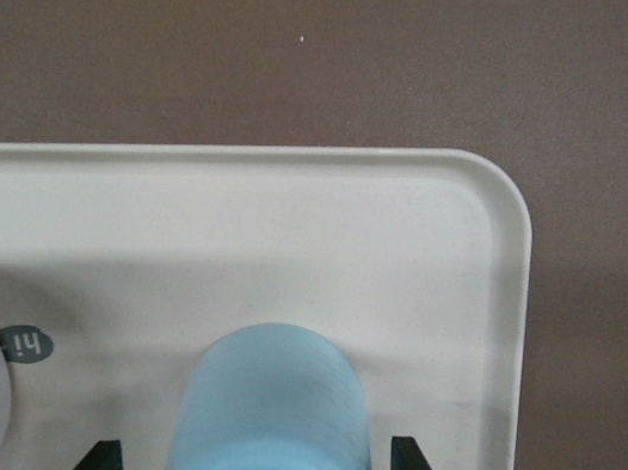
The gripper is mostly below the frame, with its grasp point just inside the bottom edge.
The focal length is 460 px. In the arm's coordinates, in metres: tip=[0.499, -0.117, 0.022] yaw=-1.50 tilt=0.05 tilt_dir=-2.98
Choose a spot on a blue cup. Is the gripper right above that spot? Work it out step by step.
Blue cup: pixel (266, 441)
Going straight down, the gripper lands at: (262, 415)
Error right in the picture ≈ 0.005 m
Error up in the picture ≈ 0.028 m, after correcting for the viewing angle (in raw pixels, the point is below the landing spot)
Picture right, in the arm's axes = (cos(yaw), sin(yaw)) = (cos(-1.50), sin(-1.50)) = (0.071, -0.997)
Picture up, in the arm's axes = (-sin(yaw), cos(yaw)) = (0.997, 0.071)
Move = error right × picture right + error up × picture up = 0.005 × (0.071, -0.997) + 0.028 × (0.997, 0.071) = (0.028, -0.003) m
Goal = tip + move = (0.499, -0.117) + (0.028, -0.003) = (0.527, -0.120) m
Distance to move = √(0.028² + (-0.003)²) = 0.028 m
Lined up (within 0.02 m)? 0.028 ≥ 0.02, so no
